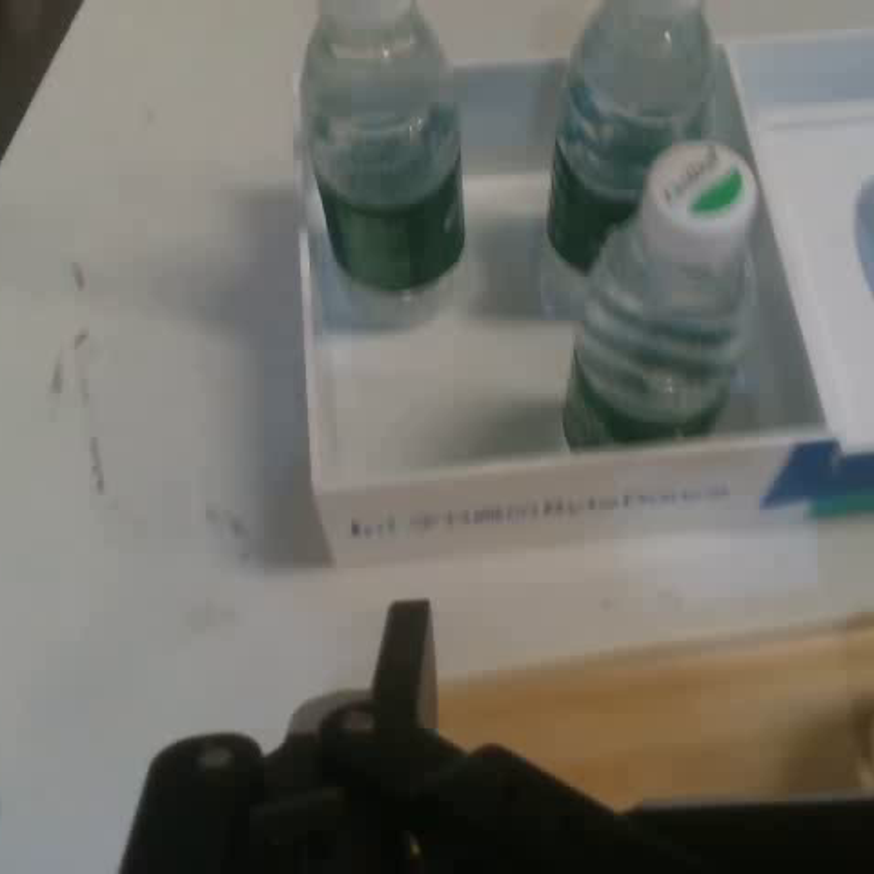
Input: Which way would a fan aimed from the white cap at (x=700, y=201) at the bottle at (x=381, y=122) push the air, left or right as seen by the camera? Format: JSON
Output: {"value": "left"}
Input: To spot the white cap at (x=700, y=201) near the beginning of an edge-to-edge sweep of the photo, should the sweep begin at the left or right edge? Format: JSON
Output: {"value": "right"}
